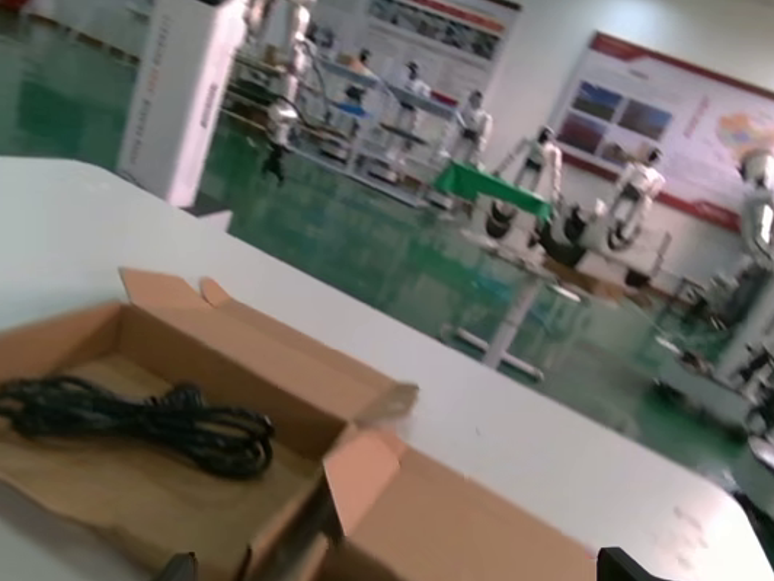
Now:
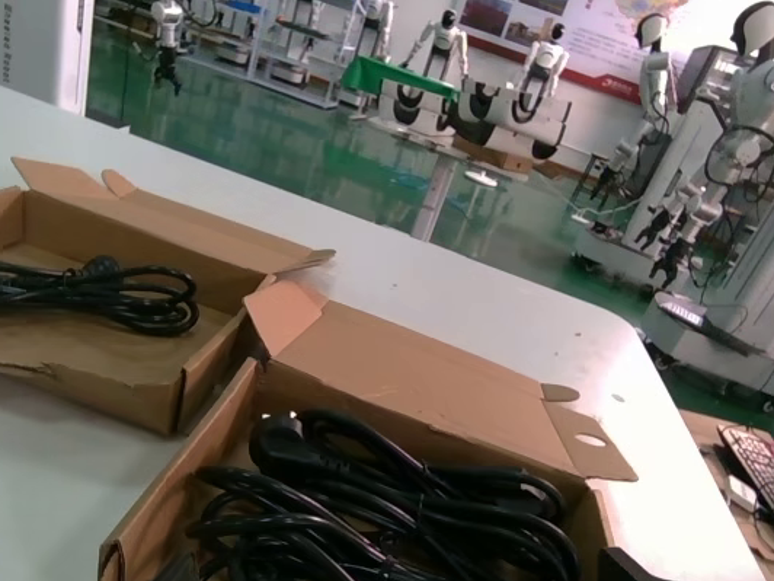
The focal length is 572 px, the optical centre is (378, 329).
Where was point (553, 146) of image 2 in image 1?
[647, 276]
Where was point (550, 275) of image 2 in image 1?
[630, 400]
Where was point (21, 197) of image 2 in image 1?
[119, 311]
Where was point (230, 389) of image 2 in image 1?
[297, 577]
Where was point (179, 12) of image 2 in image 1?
[293, 115]
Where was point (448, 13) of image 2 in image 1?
[545, 131]
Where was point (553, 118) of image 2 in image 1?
[649, 248]
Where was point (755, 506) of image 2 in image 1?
out of view
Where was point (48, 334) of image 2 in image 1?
[118, 466]
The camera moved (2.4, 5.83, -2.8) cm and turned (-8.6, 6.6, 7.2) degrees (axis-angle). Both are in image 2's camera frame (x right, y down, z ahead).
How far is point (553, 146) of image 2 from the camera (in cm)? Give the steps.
Match in image 1: (647, 276)
Lens distortion: small
Without the rotation = (647, 276) rotated by (8.6, -6.6, -7.2) degrees = (563, 163)
Shift in y = 163 - 146 = 17 px
Pixels from centre = 163 - 329 = -166 px
Depth = (focal length * move down - pixels from centre * move ahead) / shift = (572 * 5.83 - (-166) * (-2.8)) / 17 = (3334.76 - 464.8) / 17 = 2869.96 / 17 = 168.8 cm
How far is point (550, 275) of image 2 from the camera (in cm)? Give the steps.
Match in image 1: (630, 400)
Lens distortion: small
Without the rotation = (630, 400) rotated by (8.6, -6.6, -7.2) degrees = (555, 286)
Shift in y = 286 - 275 = 11 px
Pixels from centre = 286 - 329 = -43 px
Depth = (focal length * move down - pixels from centre * move ahead) / shift = (572 * 5.83 - (-43) * (-2.8)) / 11 = (3334.76 - 120.4) / 11 = 3214.36 / 11 = 292.2 cm
